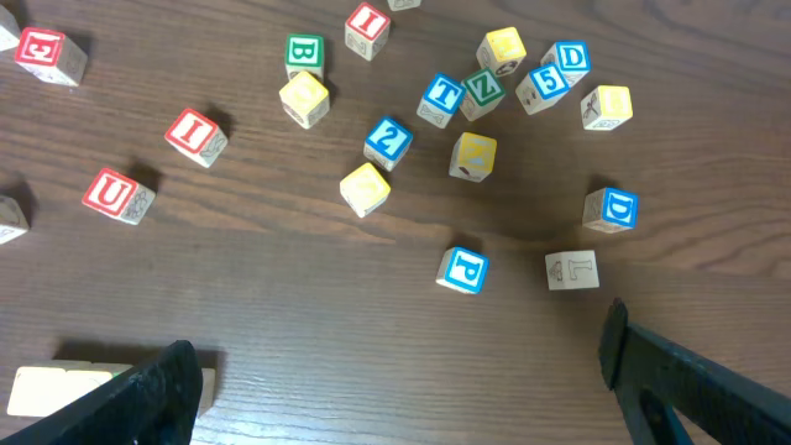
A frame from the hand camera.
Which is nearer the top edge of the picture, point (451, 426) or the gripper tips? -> The gripper tips.
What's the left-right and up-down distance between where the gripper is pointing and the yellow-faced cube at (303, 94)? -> 2.9 in to the left, then 1.1 in up.
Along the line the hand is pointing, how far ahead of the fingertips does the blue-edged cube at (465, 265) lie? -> 8.0 in.
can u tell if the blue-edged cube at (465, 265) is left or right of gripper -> Right.
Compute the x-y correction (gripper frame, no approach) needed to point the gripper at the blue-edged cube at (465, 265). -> 2.2 in to the right, then 3.6 in down.
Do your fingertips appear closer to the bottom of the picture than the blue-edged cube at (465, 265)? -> Yes.
